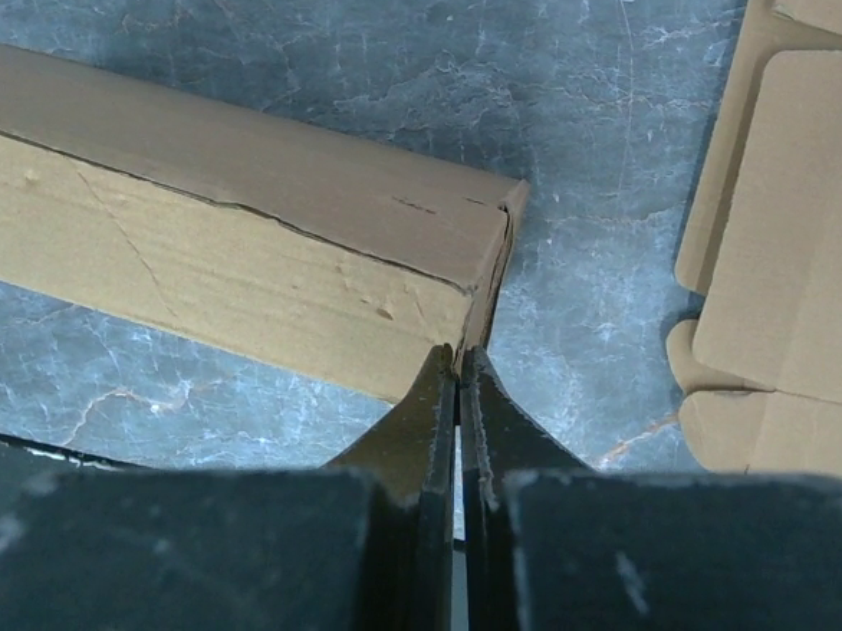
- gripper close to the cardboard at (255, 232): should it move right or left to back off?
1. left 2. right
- 2
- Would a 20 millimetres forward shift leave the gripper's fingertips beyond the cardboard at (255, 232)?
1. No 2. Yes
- 1
